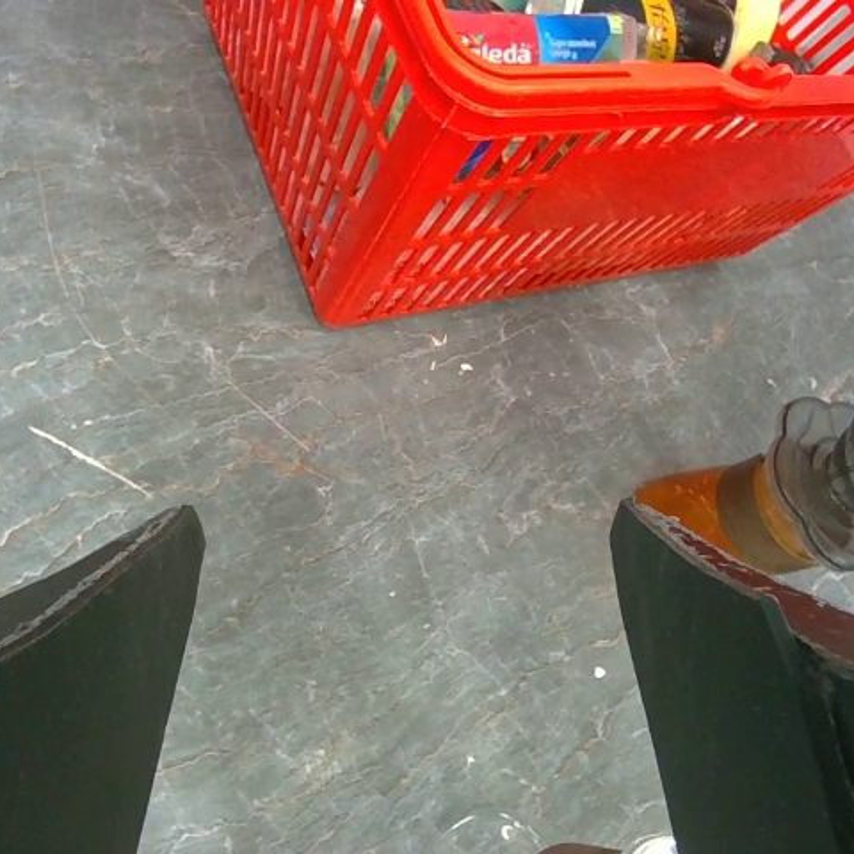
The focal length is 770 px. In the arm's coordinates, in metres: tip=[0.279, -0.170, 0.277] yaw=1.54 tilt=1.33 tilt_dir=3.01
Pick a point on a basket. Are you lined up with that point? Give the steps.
Basket: pixel (479, 182)
Spot straight below the gripper: (214, 679)
Offset right in the picture ≈ 0.066 m
Offset up in the picture ≈ 0.183 m
Picture right, in the arm's axes = (cos(yaw), sin(yaw)) = (cos(1.54), sin(1.54)) = (0.031, 1.000)
Picture up, in the arm's axes = (-sin(yaw), cos(yaw)) = (-1.000, 0.031)
Move = offset right × picture right + offset up × picture up = 0.066 × (0.031, 1.000) + 0.183 × (-1.000, 0.031) = (-0.181, 0.072) m
Target = tip + move = (0.279, -0.170) + (-0.181, 0.072) = (0.098, -0.098) m
Distance to move = √((-0.181)² + 0.072²) = 0.195 m
Lined up (within 0.02 m)? 0.195 ≥ 0.02, so no
